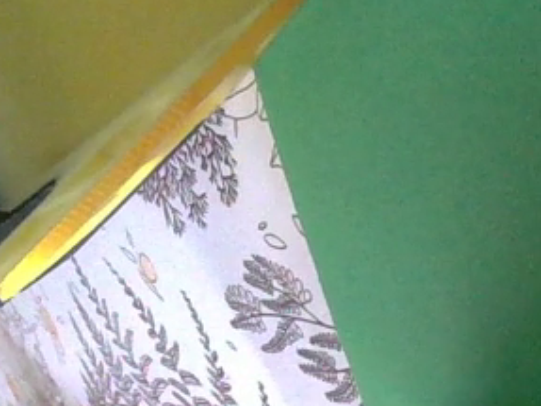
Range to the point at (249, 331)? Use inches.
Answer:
5.6
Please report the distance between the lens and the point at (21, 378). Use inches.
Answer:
15.4
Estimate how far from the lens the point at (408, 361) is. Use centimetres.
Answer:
10.2
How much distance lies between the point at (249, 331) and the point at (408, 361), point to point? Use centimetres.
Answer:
4.7
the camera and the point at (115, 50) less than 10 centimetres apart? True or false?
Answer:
true
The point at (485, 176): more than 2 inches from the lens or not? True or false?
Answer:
true
